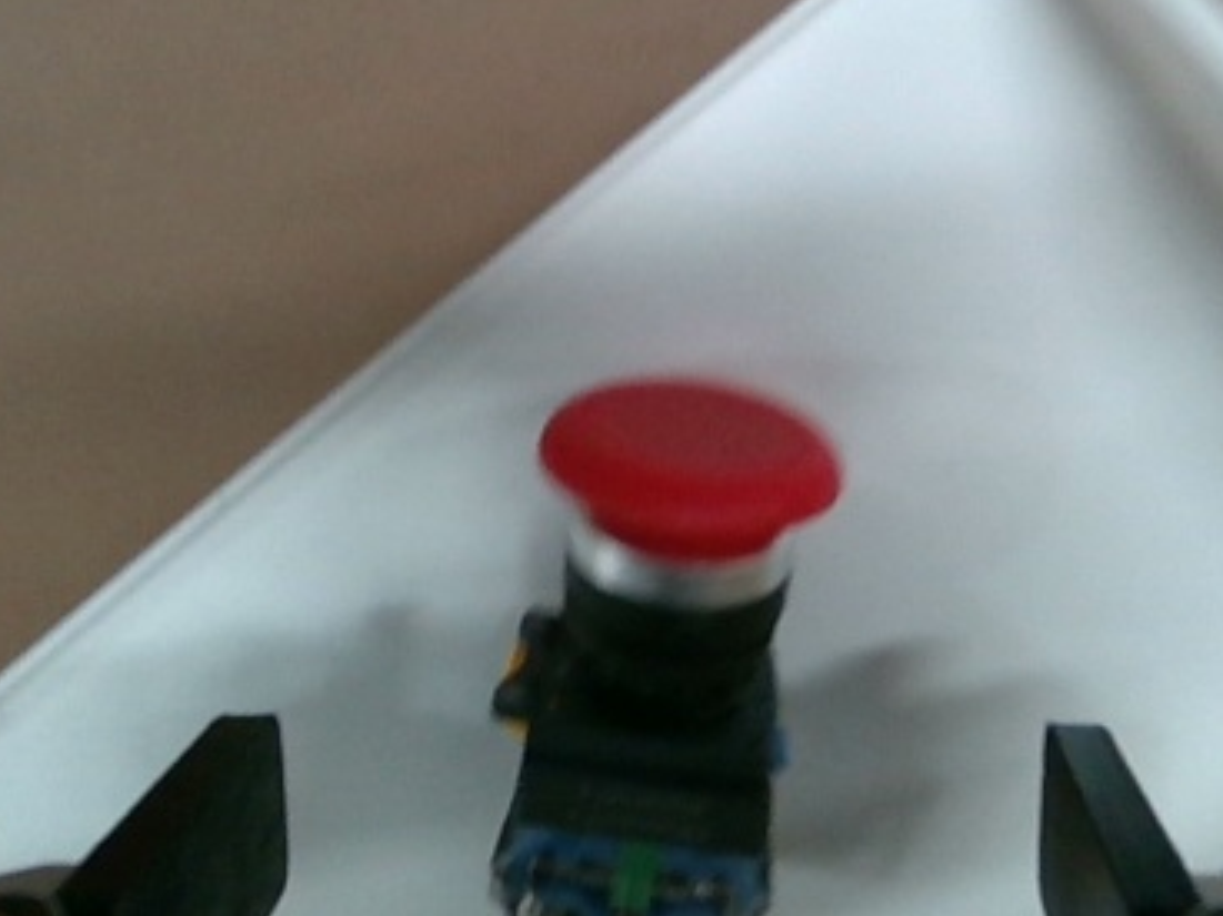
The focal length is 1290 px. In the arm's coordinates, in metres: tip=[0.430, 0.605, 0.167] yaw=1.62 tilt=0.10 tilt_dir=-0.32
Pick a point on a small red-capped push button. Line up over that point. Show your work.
Small red-capped push button: pixel (698, 474)
Going straight down, the gripper lands at: (690, 670)
Gap right in the image ≈ 0.001 m
Gap up in the image ≈ 0.029 m
Image right, in the arm's axes = (cos(yaw), sin(yaw)) = (cos(1.62), sin(1.62)) = (-0.049, 0.999)
Image up, in the arm's axes = (-sin(yaw), cos(yaw)) = (-0.999, -0.049)
Move = gap right × image right + gap up × image up = 0.001 × (-0.049, 0.999) + 0.029 × (-0.999, -0.049) = (-0.029, 0.000) m
New position = tip + move = (0.430, 0.605) + (-0.029, 0.000) = (0.401, 0.605) m
Length of the move = √((-0.029)² + 0.000²) = 0.029 m
Lined up already (within 0.02 m)? 0.029 ≥ 0.02, so no
